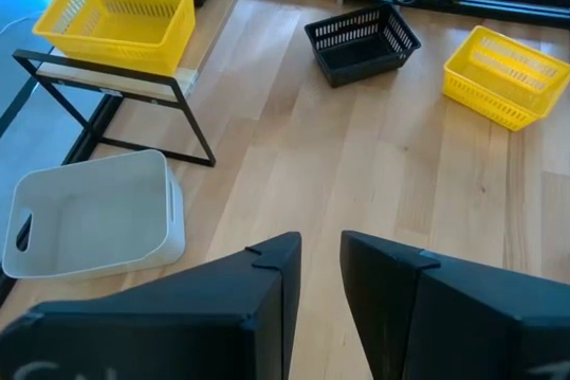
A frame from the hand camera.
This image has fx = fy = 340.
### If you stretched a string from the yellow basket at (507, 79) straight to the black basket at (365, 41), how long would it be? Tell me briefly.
Approximately 254mm.

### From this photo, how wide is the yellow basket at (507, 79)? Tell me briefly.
About 166mm, judging by the image.

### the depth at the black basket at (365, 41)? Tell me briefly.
I'd say 634mm.

